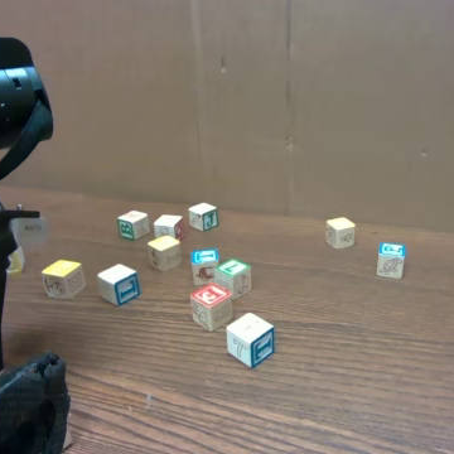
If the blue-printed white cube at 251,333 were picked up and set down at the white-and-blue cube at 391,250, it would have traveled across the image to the right.
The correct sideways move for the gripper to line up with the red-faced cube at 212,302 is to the left.
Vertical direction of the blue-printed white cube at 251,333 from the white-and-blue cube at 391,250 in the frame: down
